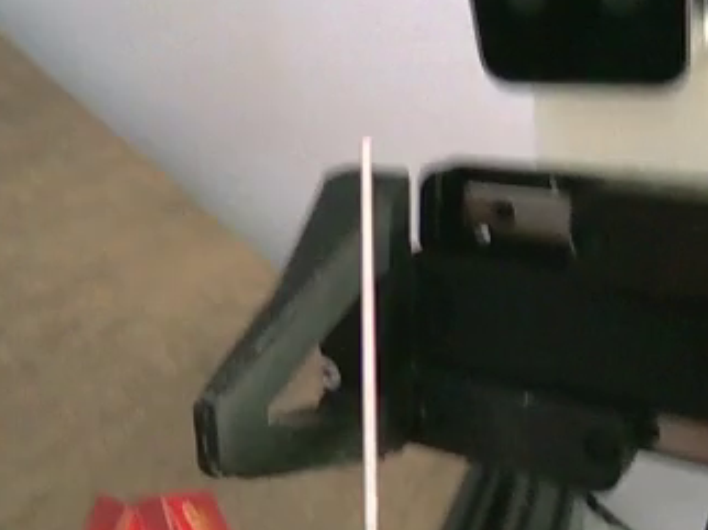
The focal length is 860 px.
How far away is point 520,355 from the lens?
0.187 meters

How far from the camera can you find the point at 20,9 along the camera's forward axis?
80.7cm

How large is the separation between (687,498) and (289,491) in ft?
1.262

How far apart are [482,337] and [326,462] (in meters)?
0.050

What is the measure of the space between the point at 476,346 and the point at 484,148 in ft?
1.739

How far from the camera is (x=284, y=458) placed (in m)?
0.147

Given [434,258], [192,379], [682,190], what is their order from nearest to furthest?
1. [682,190]
2. [434,258]
3. [192,379]

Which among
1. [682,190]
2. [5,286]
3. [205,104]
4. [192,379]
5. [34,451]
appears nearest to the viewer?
[682,190]

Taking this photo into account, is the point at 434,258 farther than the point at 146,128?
No

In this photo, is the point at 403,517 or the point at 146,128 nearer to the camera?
the point at 403,517

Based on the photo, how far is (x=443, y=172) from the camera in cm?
19.3

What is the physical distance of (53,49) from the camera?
80.7cm

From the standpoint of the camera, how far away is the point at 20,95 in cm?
69.4

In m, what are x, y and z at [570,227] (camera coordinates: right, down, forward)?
(0.044, -0.007, 0.174)

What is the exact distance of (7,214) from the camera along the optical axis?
573 mm

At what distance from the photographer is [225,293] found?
2.142 feet

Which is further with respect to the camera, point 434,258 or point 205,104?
point 205,104

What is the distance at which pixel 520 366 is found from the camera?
0.616 ft

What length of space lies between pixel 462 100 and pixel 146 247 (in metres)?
0.273

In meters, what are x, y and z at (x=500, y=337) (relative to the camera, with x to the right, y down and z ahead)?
(0.032, 0.016, 0.188)

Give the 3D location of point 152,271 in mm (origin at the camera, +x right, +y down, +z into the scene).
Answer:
(-143, 6, 621)

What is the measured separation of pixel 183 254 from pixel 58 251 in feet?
0.356

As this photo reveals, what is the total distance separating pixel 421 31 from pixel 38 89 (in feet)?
1.021
